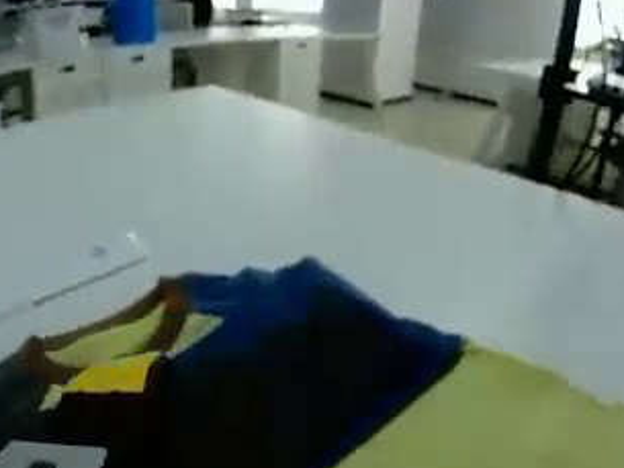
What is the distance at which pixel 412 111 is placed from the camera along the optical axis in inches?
157.73

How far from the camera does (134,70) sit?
2.008m

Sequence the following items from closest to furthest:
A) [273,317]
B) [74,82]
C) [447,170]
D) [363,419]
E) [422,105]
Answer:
[363,419], [273,317], [447,170], [74,82], [422,105]

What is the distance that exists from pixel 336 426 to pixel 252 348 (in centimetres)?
7.7

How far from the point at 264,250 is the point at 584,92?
1.876 feet

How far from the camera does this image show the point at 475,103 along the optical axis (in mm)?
4404

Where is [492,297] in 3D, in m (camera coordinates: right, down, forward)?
(0.139, 0.053, 0.319)

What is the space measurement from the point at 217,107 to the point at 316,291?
2.000ft

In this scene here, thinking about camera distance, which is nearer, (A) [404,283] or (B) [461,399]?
(B) [461,399]

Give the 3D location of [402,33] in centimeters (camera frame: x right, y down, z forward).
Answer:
(84.2, -200.8, 396.9)

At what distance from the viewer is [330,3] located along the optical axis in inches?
157.40

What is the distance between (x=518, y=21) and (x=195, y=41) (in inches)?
135.37

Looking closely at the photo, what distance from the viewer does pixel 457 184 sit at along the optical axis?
0.520 m

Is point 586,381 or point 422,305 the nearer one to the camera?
point 586,381

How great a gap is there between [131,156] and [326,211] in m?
0.319

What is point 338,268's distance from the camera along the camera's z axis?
360 millimetres

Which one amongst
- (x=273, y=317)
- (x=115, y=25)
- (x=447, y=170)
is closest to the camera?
(x=273, y=317)

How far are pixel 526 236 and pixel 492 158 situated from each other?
6.391ft

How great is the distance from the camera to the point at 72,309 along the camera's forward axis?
29.9 cm

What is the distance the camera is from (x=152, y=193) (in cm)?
48.0

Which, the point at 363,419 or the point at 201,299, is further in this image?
the point at 201,299

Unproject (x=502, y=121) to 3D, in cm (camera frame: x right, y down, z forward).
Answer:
(97.4, -58.0, 204.0)

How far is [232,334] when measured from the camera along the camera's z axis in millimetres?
283
